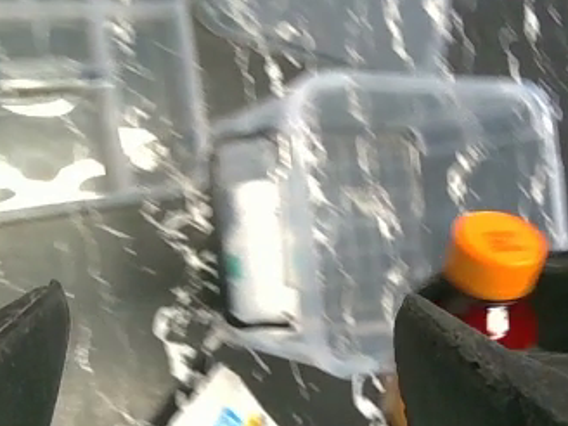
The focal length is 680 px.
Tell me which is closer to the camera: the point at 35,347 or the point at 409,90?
the point at 35,347

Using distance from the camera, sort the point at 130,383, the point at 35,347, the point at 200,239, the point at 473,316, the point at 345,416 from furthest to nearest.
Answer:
the point at 345,416 → the point at 200,239 → the point at 130,383 → the point at 473,316 → the point at 35,347

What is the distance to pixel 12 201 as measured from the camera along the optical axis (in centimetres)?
38.8

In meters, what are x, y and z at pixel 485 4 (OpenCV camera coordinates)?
(0.182, -0.189, 0.630)

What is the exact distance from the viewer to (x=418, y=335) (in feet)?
0.431

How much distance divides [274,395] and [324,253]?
4.32 inches

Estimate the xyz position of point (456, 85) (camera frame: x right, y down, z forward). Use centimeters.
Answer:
(10.6, -7.8, 42.7)

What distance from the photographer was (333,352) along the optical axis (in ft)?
1.186

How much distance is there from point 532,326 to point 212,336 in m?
0.244

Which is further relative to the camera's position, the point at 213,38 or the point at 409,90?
the point at 213,38

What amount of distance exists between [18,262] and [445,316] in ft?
1.048

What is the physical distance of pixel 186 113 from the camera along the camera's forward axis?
1.493 feet

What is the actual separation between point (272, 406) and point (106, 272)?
15.4 cm

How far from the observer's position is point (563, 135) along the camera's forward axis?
2.232ft

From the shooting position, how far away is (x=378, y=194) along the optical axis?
543mm

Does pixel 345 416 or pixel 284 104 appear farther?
pixel 345 416

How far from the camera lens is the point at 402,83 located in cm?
40.1

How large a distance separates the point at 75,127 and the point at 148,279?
106mm

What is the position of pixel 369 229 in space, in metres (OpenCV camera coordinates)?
(0.066, 0.013, 0.536)

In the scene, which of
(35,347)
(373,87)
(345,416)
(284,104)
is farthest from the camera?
(345,416)

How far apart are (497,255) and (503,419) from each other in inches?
5.39

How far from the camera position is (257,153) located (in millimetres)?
385

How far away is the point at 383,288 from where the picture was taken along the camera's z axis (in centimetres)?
53.9
